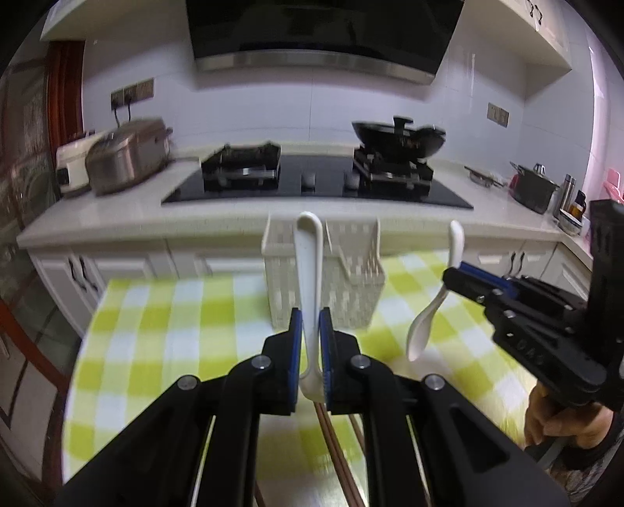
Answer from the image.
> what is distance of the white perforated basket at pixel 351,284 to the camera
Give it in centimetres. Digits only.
28.6
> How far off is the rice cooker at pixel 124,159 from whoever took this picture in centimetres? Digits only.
52.6
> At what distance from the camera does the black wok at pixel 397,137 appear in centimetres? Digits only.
54.7
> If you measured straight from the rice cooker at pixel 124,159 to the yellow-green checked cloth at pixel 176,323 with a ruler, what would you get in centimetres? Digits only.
57.2
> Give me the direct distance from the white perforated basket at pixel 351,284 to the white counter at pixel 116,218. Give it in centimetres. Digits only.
53.6
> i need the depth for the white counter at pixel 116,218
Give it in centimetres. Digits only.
42.2
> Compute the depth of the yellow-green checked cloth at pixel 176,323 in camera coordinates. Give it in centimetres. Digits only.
32.9
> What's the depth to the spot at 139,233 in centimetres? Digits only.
42.4
